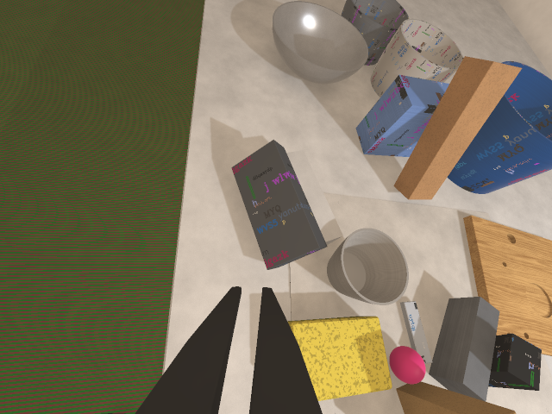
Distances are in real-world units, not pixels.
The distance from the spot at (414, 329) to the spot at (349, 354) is 13 centimeters.
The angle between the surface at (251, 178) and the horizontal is 45°.
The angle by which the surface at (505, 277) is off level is 0°.
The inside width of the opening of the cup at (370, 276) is 9 centimeters.
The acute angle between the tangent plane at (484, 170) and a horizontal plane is 87°.
